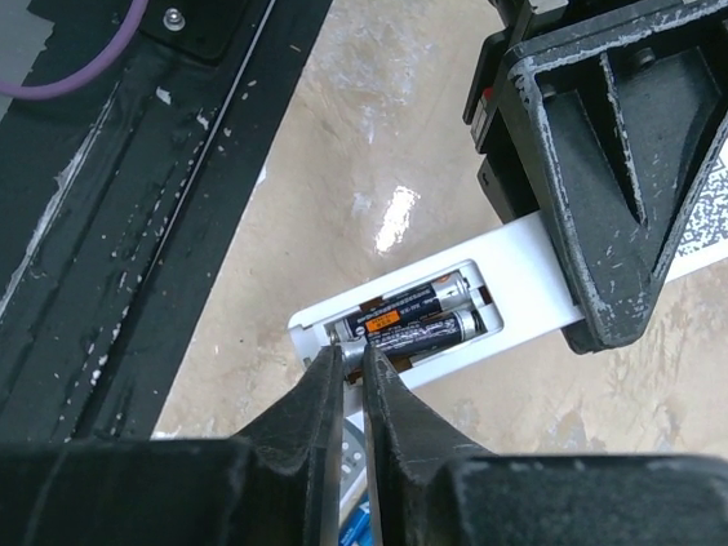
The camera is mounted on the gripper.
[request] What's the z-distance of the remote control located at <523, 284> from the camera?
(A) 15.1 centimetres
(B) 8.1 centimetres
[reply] A
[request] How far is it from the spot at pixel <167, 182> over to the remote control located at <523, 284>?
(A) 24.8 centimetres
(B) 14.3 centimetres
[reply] A
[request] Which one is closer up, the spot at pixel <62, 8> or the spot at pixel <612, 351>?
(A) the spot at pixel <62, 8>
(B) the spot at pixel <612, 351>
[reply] A
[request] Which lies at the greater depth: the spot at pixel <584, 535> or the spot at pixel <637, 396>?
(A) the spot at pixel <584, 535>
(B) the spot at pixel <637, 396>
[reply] B
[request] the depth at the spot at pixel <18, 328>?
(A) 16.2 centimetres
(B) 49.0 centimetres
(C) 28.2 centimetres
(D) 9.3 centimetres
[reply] C
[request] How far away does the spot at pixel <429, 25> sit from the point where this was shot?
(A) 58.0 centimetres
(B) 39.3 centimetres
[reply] B
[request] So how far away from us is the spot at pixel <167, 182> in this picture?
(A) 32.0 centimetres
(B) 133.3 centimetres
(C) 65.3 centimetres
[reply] A
